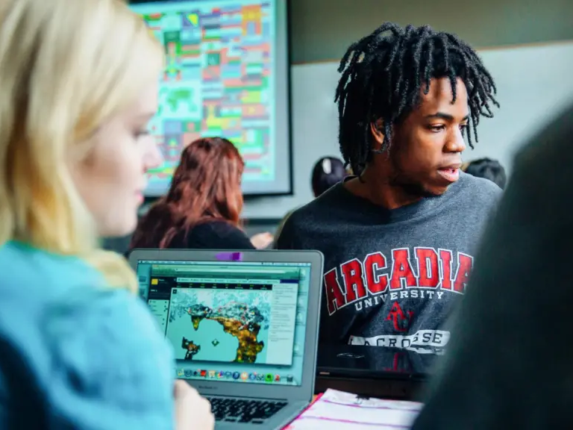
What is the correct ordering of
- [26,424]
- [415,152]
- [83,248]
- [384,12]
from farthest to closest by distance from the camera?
1. [384,12]
2. [415,152]
3. [83,248]
4. [26,424]

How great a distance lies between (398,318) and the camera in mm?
1321

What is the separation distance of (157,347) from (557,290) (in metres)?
0.36

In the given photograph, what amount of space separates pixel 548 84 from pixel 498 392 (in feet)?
9.95

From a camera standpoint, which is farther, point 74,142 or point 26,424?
point 74,142

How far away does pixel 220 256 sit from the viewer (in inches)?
41.1

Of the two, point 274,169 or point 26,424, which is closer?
point 26,424

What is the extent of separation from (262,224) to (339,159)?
0.72 m

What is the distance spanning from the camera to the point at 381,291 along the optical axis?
4.40 feet

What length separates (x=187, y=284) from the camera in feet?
3.44

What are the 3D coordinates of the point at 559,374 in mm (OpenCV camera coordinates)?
(139, 81, 299)

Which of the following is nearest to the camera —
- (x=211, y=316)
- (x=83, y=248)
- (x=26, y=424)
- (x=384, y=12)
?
(x=26, y=424)

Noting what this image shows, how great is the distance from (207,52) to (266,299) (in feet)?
9.17

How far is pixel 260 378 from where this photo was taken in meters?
0.95

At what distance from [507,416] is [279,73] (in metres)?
3.18

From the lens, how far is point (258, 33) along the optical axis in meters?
3.40

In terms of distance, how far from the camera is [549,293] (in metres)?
0.30

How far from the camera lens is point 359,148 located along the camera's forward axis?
4.91 ft

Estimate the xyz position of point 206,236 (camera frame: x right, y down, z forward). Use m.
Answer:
(-0.29, 0.08, 2.19)

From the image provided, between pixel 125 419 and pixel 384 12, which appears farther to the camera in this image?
pixel 384 12

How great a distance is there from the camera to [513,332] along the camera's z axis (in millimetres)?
314

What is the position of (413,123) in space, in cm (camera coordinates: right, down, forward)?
(30, -21, 140)

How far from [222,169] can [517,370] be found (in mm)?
2132
